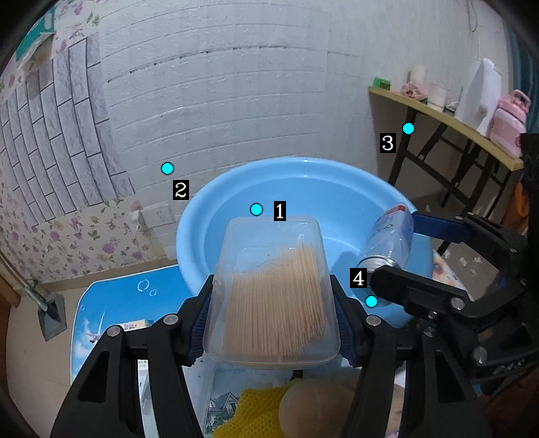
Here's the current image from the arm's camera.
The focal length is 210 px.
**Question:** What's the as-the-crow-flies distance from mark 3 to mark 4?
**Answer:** Best guess: 834 mm.

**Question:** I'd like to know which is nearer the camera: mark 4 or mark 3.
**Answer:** Pretty sure it's mark 4.

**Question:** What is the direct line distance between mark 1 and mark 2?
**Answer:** Somewhere around 478 mm.

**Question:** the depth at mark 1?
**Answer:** Roughly 282 mm.

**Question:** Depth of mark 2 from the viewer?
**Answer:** Roughly 598 mm from the viewpoint.

